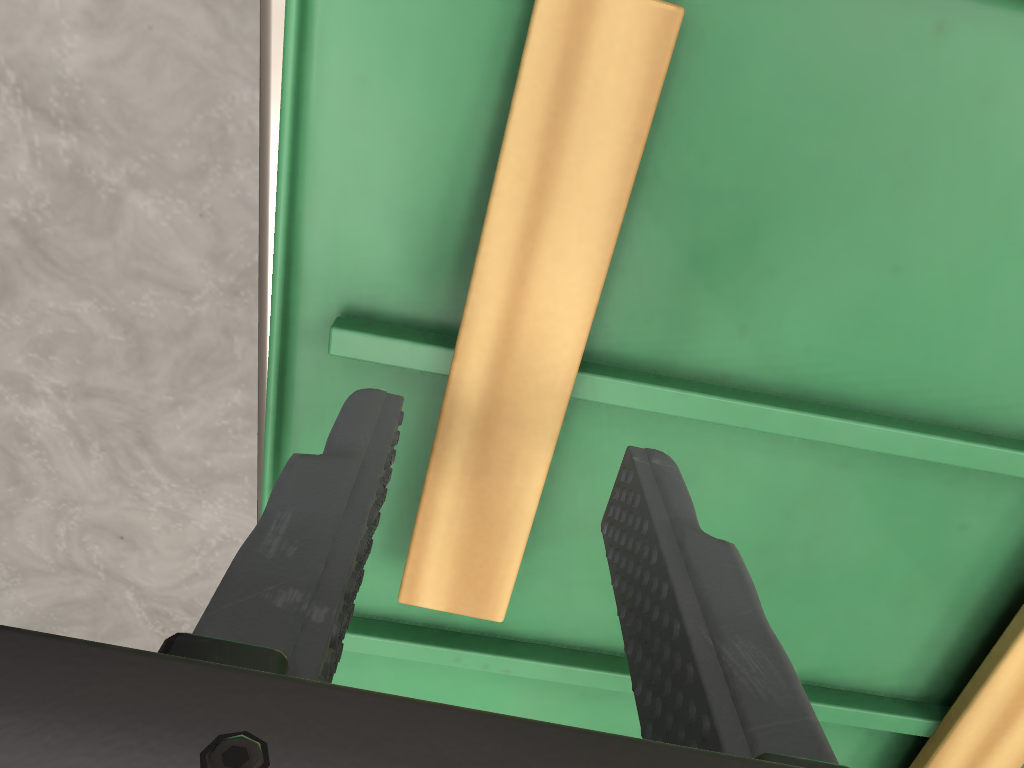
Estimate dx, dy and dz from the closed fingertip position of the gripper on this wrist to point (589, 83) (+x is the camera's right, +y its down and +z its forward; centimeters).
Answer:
(1.7, -7.8, 0.4)

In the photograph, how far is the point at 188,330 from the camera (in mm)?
1069

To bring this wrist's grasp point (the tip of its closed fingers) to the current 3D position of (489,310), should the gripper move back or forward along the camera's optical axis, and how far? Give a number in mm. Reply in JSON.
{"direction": "forward", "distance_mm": 22}

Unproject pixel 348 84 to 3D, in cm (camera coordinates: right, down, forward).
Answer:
(-3.6, -6.5, 16.4)

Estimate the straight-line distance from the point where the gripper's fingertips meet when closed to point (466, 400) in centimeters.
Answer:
3.4

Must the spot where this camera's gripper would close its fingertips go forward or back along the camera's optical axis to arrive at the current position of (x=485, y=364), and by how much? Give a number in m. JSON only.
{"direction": "forward", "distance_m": 0.027}

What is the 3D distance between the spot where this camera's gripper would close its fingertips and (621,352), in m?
0.055

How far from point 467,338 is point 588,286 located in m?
0.031

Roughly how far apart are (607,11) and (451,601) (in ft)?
0.488

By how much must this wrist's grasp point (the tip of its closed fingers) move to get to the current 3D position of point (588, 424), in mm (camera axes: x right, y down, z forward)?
(22, -5, 50)

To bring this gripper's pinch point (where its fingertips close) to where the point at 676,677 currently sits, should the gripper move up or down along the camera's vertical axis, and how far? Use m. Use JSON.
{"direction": "down", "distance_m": 0.023}

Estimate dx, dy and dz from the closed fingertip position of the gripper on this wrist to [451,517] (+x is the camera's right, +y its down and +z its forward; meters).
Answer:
(-0.014, 0.019, 0.043)

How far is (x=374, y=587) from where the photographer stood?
0.230 metres

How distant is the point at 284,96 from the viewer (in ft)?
0.523

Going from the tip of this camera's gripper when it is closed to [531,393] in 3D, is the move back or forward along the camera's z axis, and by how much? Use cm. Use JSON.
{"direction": "forward", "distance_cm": 3.0}

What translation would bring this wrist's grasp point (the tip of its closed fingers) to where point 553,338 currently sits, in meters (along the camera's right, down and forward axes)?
(0.011, -0.027, 0.025)

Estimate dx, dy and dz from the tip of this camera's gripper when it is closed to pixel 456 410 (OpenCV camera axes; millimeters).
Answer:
(-12, -9, 31)

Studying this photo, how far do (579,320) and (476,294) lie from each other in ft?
0.081

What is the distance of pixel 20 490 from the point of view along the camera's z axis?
1200mm

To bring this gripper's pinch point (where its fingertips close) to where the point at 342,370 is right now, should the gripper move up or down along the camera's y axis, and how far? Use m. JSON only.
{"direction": "up", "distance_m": 0.019}
